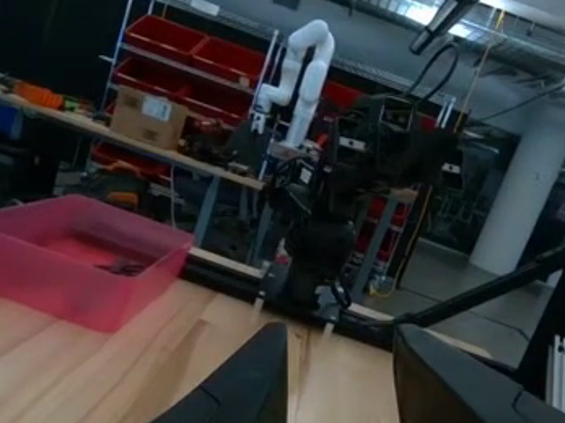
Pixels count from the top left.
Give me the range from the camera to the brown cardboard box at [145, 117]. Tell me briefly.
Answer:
The camera is separated from the brown cardboard box at [145, 117] by 2.68 m.
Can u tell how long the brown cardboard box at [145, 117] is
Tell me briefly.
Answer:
The object referred to as the brown cardboard box at [145, 117] is roughly 0.35 m long.
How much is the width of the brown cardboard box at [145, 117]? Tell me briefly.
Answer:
The brown cardboard box at [145, 117] is approximately 0.25 m in width.
